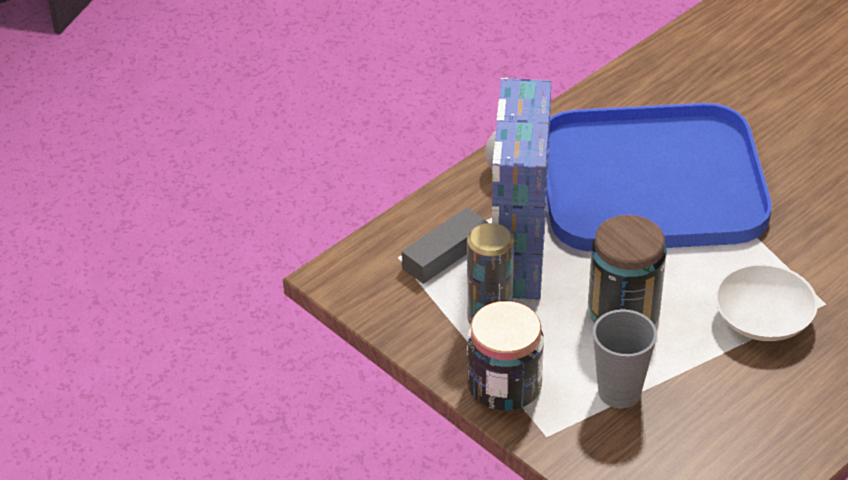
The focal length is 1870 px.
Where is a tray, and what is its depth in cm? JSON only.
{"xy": [657, 173], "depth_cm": 237.5}
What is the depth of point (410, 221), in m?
2.32
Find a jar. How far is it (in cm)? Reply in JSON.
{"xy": [505, 356], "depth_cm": 203.3}
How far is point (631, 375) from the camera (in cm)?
205.1
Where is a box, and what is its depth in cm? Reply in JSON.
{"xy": [523, 176], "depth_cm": 208.7}
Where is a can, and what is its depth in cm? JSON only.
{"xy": [489, 267], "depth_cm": 210.4}
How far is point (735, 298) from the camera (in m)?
2.21
